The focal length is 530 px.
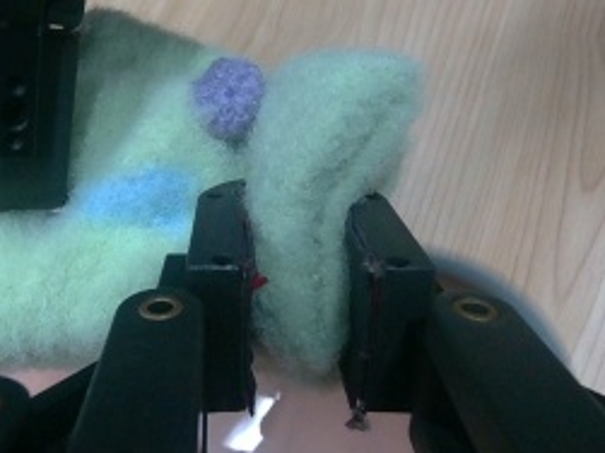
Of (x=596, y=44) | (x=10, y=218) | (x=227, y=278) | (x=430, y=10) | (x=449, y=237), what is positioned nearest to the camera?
(x=227, y=278)

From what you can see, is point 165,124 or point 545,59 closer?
point 165,124

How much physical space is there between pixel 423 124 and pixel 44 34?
216 mm

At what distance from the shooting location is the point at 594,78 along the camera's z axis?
25.2cm

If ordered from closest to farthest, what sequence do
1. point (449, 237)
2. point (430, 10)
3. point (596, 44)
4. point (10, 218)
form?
1. point (10, 218)
2. point (449, 237)
3. point (596, 44)
4. point (430, 10)

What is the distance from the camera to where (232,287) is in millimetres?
72

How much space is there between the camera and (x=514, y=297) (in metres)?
0.221

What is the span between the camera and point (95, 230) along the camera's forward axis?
9.3 cm

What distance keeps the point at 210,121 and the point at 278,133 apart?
0.58 inches

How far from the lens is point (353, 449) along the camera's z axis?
8.06 inches

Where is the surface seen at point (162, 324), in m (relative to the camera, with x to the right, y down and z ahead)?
(-0.017, 0.012, 0.064)

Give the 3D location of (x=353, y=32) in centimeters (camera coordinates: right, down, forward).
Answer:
(2.8, -11.2, 30.3)

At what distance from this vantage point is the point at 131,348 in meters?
0.059

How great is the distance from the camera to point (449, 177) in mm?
250

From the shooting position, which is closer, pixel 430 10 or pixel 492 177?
pixel 492 177

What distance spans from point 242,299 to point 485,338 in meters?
0.031

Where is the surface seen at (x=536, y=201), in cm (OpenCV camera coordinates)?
(9.8, -1.1, 23.5)

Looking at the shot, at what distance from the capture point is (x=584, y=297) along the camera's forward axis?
21.5 centimetres

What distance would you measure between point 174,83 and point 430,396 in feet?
0.243

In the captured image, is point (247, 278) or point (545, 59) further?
point (545, 59)

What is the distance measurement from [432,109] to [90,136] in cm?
20.4

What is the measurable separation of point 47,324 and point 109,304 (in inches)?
0.45

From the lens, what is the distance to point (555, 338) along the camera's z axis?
21.1 centimetres
